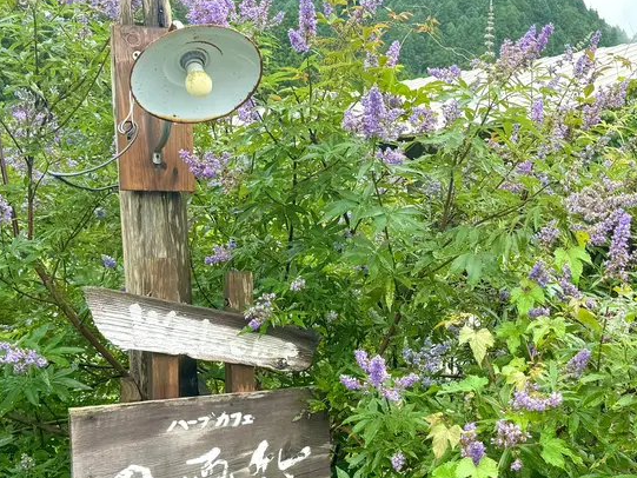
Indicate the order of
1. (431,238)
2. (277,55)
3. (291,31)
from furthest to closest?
1. (277,55)
2. (291,31)
3. (431,238)

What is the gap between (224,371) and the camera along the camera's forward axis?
8.47 ft

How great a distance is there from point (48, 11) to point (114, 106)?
636mm

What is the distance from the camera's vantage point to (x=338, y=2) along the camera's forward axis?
2372 millimetres

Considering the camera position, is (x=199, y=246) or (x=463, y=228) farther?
(x=199, y=246)

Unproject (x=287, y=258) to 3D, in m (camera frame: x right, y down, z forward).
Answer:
(-0.08, 0.06, 2.43)

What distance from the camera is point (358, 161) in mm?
2166

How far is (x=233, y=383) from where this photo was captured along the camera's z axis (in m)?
2.25

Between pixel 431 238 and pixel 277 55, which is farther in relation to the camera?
pixel 277 55

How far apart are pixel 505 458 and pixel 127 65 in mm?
1418

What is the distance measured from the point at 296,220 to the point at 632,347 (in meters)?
1.10

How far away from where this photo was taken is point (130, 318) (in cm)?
207

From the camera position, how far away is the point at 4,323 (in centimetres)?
268

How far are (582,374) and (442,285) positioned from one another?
1.84ft

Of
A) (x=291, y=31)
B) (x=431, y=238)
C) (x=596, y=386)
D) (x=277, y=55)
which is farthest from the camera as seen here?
(x=277, y=55)

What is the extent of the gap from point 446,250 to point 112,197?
1.24 meters

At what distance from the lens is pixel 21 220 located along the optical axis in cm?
280

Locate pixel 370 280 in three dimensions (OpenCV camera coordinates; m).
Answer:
(0.15, 0.12, 2.24)

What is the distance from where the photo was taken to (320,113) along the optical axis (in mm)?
2377

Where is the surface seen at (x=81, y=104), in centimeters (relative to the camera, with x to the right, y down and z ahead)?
(-75, -42, 282)

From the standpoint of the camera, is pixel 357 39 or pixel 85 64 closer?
pixel 357 39

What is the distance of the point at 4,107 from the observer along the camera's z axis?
276 centimetres

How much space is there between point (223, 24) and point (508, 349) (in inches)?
54.3
